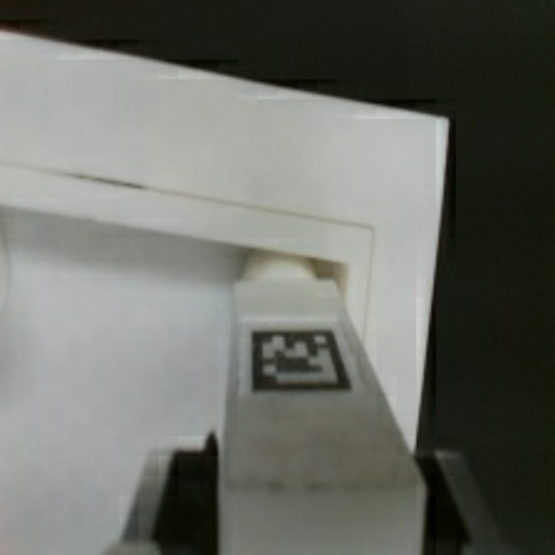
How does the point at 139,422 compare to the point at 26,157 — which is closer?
the point at 26,157

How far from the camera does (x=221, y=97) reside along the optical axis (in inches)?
4.47

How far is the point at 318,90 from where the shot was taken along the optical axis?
14.3 cm

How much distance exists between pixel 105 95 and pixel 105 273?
0.156 ft

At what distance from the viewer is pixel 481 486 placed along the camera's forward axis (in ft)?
0.560

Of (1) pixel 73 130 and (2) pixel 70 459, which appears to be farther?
(2) pixel 70 459

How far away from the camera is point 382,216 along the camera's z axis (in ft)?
0.401

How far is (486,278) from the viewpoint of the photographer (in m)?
0.158

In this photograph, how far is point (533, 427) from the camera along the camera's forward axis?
0.552ft

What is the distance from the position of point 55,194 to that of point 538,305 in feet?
0.584

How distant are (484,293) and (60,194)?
6.03 inches

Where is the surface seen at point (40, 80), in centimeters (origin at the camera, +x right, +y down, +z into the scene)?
(-6.7, -3.0, 10.9)

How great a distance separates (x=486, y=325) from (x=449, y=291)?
0.019 metres

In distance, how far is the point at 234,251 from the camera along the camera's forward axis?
14.8 cm

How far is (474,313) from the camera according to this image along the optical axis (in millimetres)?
159

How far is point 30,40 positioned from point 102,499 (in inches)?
3.96

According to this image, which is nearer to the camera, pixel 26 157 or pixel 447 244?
pixel 26 157

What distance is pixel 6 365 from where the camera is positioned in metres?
0.147

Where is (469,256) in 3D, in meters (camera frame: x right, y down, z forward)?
(0.075, -0.004, 0.156)

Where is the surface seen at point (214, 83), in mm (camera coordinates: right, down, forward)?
(-19, -31, 113)

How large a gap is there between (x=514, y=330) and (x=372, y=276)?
0.077 m
